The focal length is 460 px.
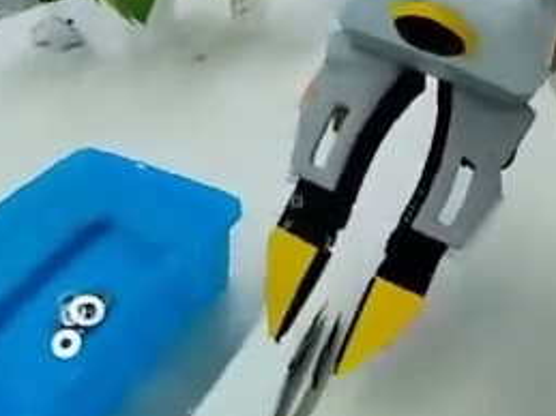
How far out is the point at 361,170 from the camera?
0.183 metres

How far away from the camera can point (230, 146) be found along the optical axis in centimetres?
39.1

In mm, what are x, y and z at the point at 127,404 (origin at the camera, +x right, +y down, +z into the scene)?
(-71, 90, 188)

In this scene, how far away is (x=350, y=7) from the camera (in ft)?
0.441

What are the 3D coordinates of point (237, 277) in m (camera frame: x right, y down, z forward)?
(-0.024, 0.041, 0.264)

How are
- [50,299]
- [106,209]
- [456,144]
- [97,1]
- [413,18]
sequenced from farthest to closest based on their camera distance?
[97,1], [106,209], [50,299], [456,144], [413,18]

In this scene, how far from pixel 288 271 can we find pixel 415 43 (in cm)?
10.1

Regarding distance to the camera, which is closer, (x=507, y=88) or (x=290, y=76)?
(x=507, y=88)

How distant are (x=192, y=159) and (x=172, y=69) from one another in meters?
0.237

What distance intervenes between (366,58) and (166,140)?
261 millimetres

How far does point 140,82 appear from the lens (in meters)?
0.516

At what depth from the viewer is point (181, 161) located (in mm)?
368

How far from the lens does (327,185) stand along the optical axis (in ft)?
0.592

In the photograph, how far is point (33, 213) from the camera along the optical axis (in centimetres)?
24.1

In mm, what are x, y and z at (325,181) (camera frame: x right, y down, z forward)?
(19, -11, 181)

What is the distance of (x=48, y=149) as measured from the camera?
1.240 ft

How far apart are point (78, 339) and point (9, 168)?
0.221 m

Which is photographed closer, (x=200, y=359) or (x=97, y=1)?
(x=200, y=359)

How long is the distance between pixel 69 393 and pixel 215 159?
25.3cm

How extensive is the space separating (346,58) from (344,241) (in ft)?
0.483

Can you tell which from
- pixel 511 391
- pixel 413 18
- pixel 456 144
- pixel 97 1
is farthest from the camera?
pixel 97 1

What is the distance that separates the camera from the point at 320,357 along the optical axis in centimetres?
22.0

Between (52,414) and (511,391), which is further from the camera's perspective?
(511,391)
